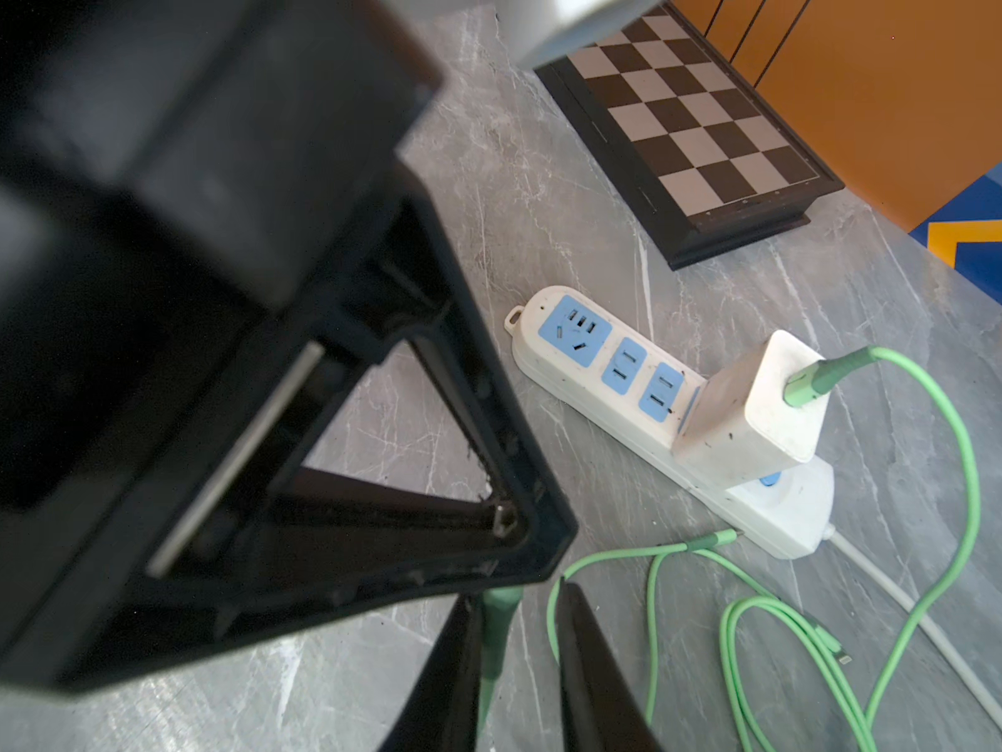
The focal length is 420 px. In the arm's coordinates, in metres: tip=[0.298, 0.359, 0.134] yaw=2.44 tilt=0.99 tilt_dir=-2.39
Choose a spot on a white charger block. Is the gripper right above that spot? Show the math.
White charger block: pixel (744, 437)
Going straight down, the gripper lands at: (482, 615)
Gap right in the picture ≈ 0.099 m
Gap up in the picture ≈ 0.060 m
Picture right, in the arm's axes = (cos(yaw), sin(yaw)) = (cos(2.44), sin(2.44)) = (-0.764, 0.645)
Picture up, in the arm's axes = (-sin(yaw), cos(yaw)) = (-0.645, -0.764)
Move = gap right · picture right + gap up · picture up = 0.099 · (-0.764, 0.645) + 0.060 · (-0.645, -0.764) = (-0.114, 0.018) m
Goal = tip + move = (0.298, 0.359) + (-0.114, 0.018) = (0.184, 0.377) m
Length of the move = √((-0.114)² + 0.018²) = 0.115 m
Lined up (within 0.02 m)? 0.115 ≥ 0.02, so no
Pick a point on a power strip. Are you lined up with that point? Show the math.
Power strip: pixel (578, 351)
Going straight down, the gripper lands at: (482, 615)
Gap right in the picture ≈ 0.045 m
Gap up in the picture ≈ 0.119 m
Picture right, in the arm's axes = (cos(yaw), sin(yaw)) = (cos(2.44), sin(2.44)) = (-0.764, 0.645)
Picture up, in the arm's axes = (-sin(yaw), cos(yaw)) = (-0.645, -0.764)
Move = gap right · picture right + gap up · picture up = 0.045 · (-0.764, 0.645) + 0.119 · (-0.645, -0.764) = (-0.111, -0.062) m
Goal = tip + move = (0.298, 0.359) + (-0.111, -0.062) = (0.187, 0.297) m
Length of the move = √((-0.111)² + (-0.062)²) = 0.127 m
Lined up (within 0.02 m)? 0.127 ≥ 0.02, so no
